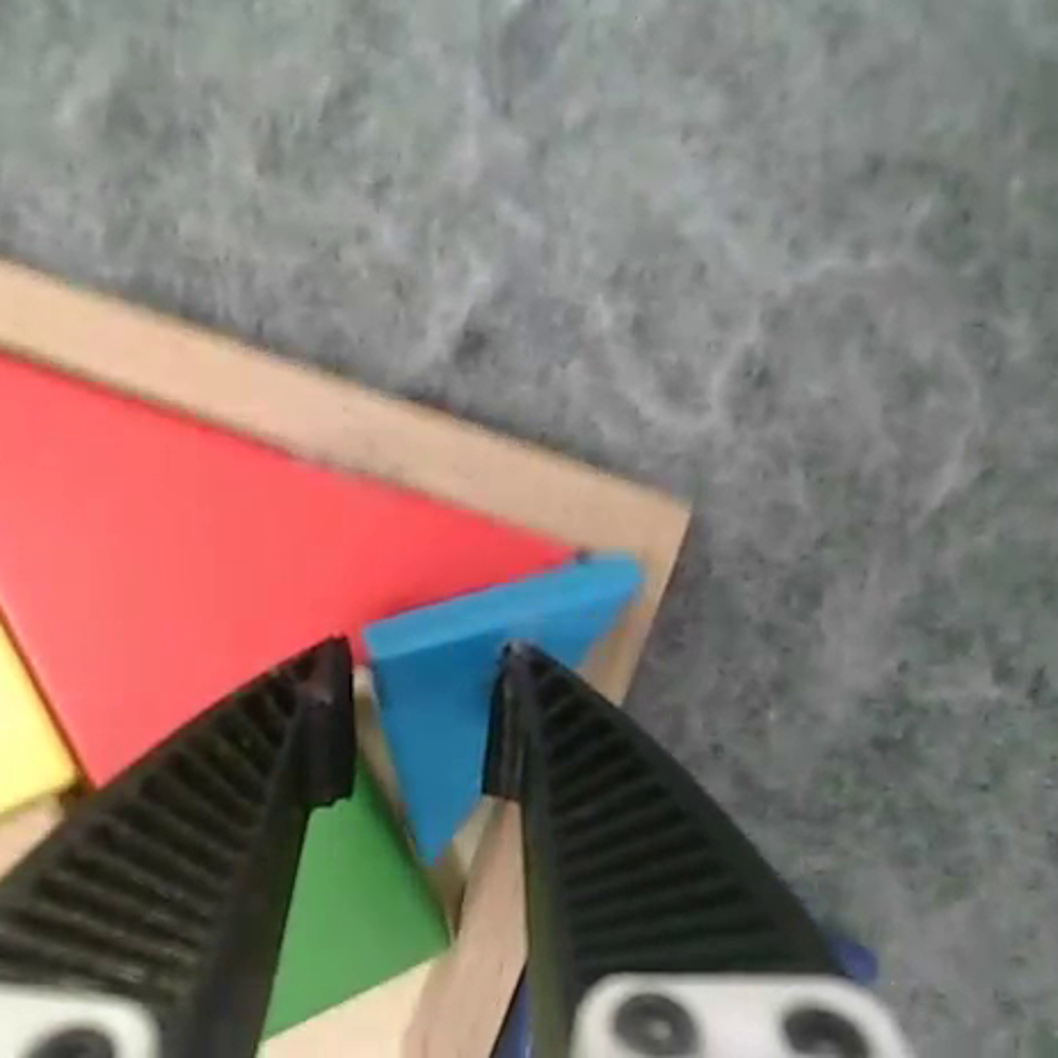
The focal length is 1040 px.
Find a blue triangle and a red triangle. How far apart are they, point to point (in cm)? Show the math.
Blue triangle: at (465, 634), depth ≈ 12.4 cm
Red triangle: at (158, 554), depth ≈ 13.3 cm
Gap in the image plane ≈ 4.0 cm
Depth gap = 13.3 − 12.4 = 0.9 cm
Straight-line distance = √(gap in the image plane² + depth gap²) = √(4.0² + 0.9²) = 4.1 cm
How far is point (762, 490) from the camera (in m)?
0.145
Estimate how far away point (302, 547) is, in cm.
13.3
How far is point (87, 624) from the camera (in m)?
0.133
